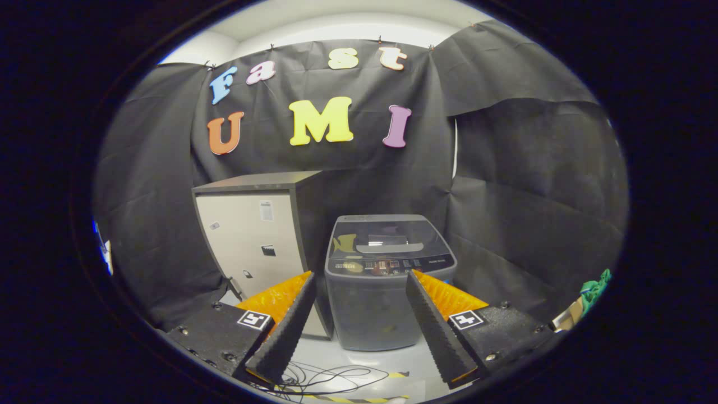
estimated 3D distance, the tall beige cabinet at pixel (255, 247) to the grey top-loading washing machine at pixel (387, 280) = 0.391 metres
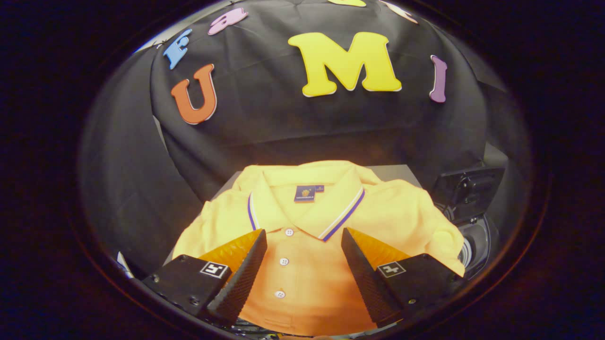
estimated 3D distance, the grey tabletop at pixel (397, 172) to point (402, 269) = 0.231 metres
